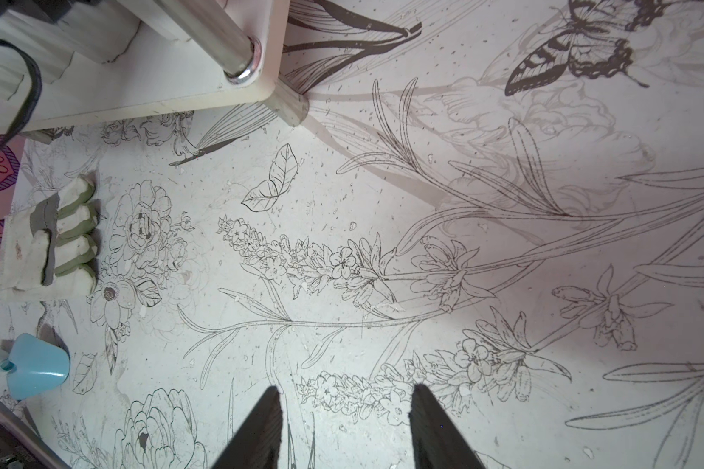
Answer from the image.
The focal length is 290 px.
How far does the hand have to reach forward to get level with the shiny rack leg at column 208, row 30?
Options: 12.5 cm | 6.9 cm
12.5 cm
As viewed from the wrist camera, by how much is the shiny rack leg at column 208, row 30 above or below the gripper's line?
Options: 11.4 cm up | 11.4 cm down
11.4 cm up
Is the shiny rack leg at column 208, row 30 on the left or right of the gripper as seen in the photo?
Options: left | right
left
